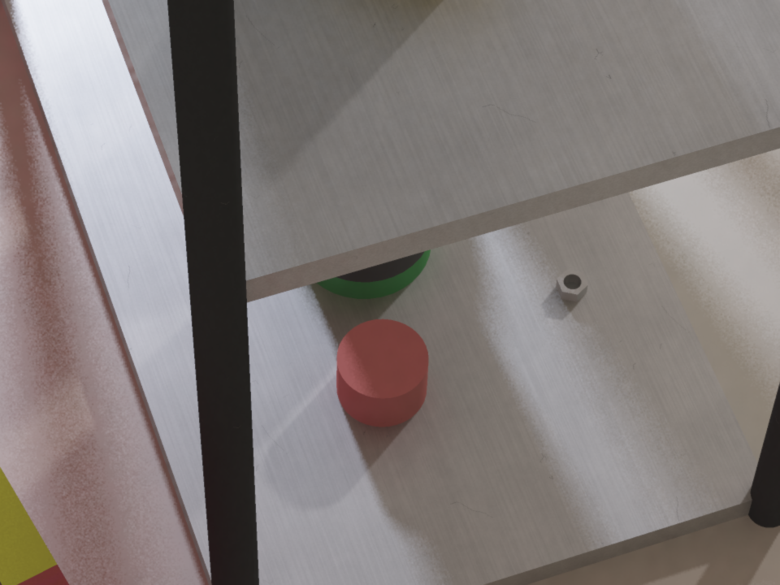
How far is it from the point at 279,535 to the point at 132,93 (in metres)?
0.254

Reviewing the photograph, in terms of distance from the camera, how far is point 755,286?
1367 millimetres

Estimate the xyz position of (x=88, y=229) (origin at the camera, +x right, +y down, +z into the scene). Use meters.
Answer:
(-0.143, -0.030, 1.359)

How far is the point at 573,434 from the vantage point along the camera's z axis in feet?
4.285

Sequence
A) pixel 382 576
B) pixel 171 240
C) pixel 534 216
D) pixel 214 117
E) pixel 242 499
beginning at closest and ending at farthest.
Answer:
pixel 214 117 < pixel 534 216 < pixel 242 499 < pixel 382 576 < pixel 171 240

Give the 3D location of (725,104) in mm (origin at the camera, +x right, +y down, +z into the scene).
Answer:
(121, -68, 1028)

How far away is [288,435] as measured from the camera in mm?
1303

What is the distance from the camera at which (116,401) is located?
132.7 cm

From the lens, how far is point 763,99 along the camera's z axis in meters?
1.029

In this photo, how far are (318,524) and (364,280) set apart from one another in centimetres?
12.1

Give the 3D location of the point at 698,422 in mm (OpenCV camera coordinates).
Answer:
(141, 59, 1311)

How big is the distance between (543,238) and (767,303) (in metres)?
0.111

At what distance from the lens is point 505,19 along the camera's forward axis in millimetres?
1046

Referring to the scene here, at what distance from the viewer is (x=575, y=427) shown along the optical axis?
4.291 ft

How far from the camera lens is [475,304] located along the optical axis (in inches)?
52.83

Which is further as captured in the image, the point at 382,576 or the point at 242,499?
the point at 382,576

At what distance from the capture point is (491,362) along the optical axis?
1325 mm

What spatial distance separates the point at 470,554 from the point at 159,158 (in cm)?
25.8

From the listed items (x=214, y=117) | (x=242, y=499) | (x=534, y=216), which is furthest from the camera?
(x=242, y=499)

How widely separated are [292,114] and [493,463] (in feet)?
1.050

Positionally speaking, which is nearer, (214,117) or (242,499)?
(214,117)

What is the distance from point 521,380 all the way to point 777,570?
0.146m

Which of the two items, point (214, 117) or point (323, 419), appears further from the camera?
point (323, 419)
